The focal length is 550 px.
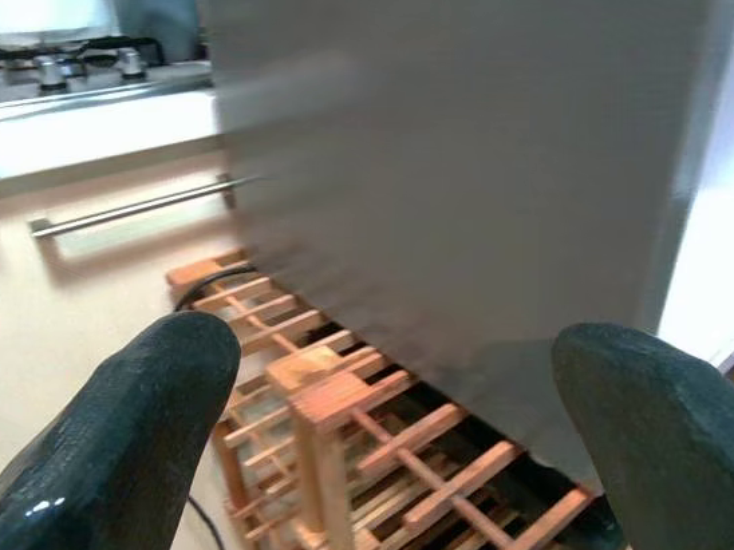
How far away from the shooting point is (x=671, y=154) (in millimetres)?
215

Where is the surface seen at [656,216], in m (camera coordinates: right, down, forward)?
(0.119, -0.024, 0.228)

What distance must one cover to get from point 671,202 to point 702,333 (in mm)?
190

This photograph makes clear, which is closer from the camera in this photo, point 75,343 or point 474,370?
point 474,370

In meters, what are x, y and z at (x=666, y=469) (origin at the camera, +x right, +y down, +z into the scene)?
(0.039, 0.025, 0.071)

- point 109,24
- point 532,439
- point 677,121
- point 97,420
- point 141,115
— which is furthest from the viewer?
point 109,24

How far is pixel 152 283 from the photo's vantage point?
1.821ft

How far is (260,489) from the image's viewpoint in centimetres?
70.6

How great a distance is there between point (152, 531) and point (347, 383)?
0.338m

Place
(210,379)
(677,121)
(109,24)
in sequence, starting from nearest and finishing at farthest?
(210,379), (677,121), (109,24)

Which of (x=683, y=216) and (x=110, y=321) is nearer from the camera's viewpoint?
(x=683, y=216)

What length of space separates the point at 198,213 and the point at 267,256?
0.298ft

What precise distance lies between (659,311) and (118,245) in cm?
46.1

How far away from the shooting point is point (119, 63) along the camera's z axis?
1.799 ft

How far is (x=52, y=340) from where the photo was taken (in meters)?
0.512

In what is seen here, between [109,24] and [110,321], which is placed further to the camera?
[109,24]

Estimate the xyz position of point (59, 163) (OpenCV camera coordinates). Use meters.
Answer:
(-0.259, -0.093, 0.451)

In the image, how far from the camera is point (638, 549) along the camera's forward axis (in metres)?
0.079

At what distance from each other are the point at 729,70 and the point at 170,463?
0.222m

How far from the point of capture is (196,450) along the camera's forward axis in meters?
0.084

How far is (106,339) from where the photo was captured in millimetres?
546

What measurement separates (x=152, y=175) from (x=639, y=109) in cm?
43.0

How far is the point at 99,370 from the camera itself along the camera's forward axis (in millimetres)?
73
